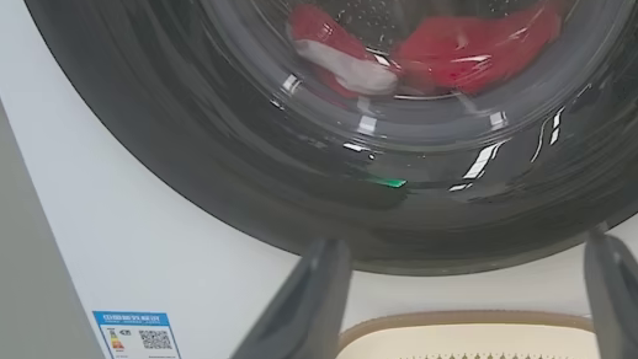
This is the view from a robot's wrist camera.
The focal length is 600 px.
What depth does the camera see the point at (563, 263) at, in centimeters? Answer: 50.7 centimeters from the camera.
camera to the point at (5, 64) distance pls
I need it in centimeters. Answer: Depth: 48.1 centimeters.
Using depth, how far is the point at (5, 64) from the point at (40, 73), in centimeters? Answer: Close to 2.2 centimeters.
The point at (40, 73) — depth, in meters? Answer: Estimated at 0.482 meters.
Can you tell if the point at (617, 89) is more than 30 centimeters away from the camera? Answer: yep
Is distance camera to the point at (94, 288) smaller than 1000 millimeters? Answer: yep
